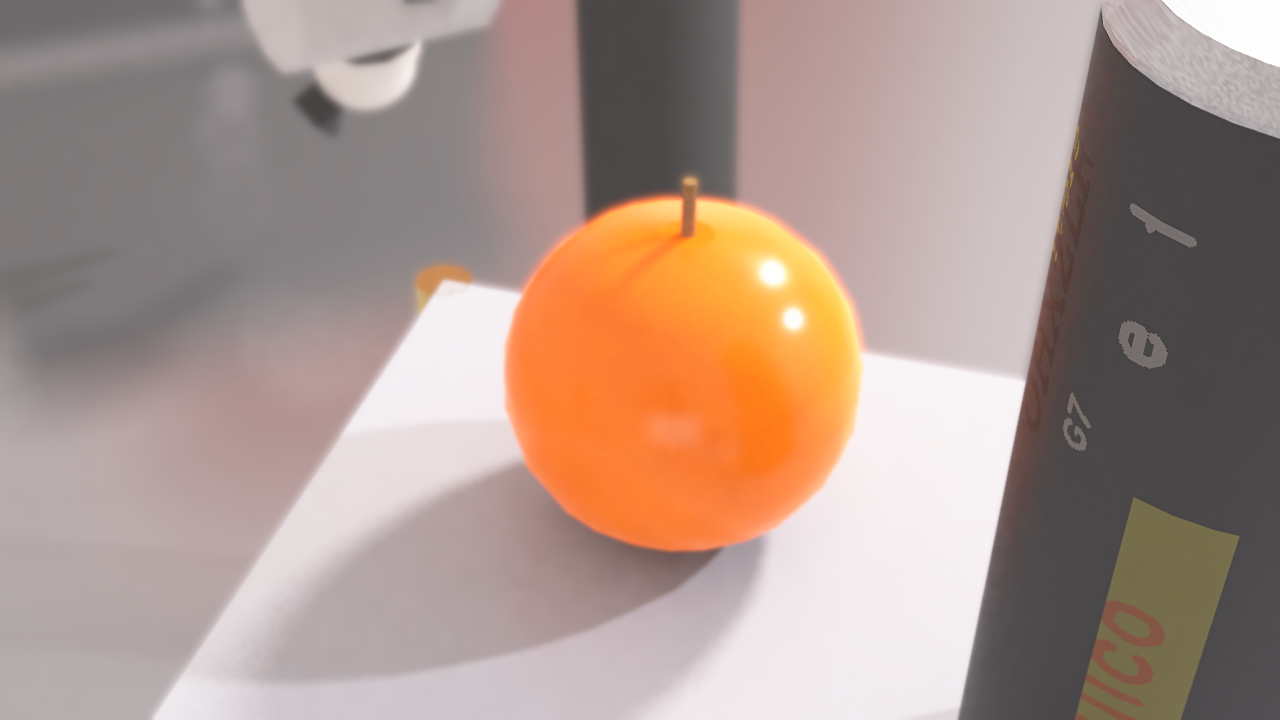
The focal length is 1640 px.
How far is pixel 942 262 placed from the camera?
4.080ft

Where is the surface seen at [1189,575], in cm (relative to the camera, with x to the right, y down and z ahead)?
(6.2, 2.4, 18.6)

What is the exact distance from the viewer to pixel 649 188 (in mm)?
732

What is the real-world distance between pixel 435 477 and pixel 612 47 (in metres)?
0.422

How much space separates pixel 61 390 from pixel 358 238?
25.9 cm

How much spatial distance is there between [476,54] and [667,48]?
2.767 feet

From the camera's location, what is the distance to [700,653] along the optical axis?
0.902 ft

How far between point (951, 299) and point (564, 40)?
514 mm

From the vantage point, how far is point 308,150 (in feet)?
4.468

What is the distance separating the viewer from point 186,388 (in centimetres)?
110.3

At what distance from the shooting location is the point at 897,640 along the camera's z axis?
278mm

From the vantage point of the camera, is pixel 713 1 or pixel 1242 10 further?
pixel 713 1

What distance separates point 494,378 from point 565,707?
3.49 inches

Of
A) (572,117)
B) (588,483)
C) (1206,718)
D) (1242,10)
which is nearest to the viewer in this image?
(1242,10)

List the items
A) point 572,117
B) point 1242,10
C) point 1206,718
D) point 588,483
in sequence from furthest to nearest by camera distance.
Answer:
1. point 572,117
2. point 588,483
3. point 1206,718
4. point 1242,10

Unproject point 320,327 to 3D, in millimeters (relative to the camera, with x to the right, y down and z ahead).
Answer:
(-226, -23, 1162)

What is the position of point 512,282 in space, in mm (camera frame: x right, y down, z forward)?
(-94, -57, 1211)

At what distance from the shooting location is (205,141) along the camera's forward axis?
137.1cm

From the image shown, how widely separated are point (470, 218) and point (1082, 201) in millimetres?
1119

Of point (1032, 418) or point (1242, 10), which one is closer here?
point (1242, 10)

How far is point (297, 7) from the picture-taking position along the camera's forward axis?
2.445ft

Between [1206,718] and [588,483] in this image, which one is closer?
[1206,718]

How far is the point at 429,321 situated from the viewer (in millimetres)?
350
